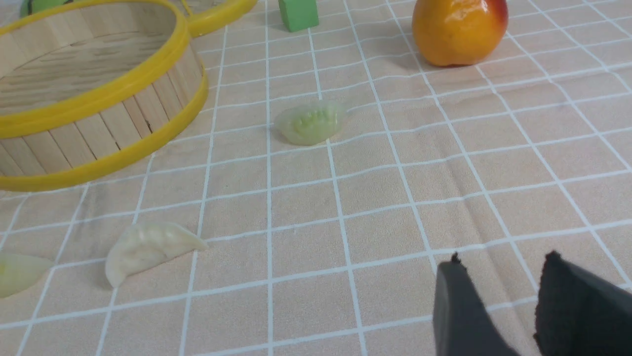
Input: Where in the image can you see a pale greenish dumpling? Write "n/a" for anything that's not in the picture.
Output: [15, 274]
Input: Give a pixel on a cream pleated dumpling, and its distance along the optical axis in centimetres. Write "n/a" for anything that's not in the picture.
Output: [148, 247], 27.9 centimeters
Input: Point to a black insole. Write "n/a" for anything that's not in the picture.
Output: n/a
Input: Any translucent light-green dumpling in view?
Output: Yes.
